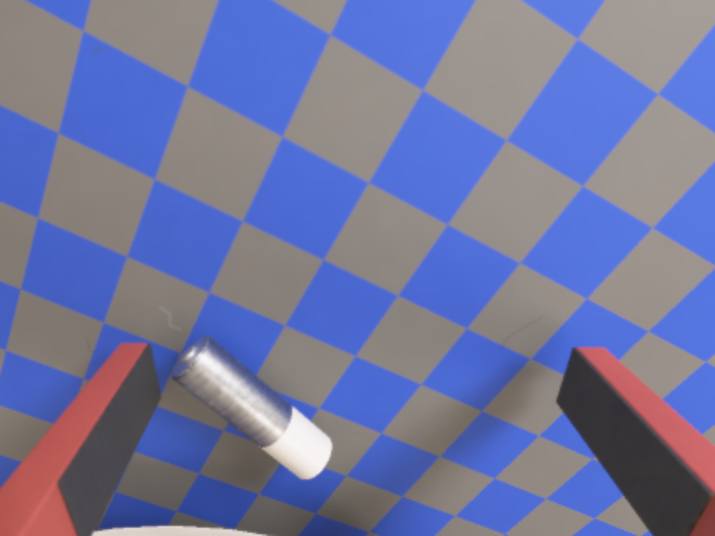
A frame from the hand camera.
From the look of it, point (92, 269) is 4 inches from the camera.
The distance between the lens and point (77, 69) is 3 inches.
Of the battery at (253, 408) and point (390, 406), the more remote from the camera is point (390, 406).
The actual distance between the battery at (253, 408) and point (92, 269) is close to 2 inches.
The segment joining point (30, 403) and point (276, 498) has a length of 3 inches.
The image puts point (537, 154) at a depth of 4 inches.
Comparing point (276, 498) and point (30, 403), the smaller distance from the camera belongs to point (30, 403).
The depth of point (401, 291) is 4 inches.
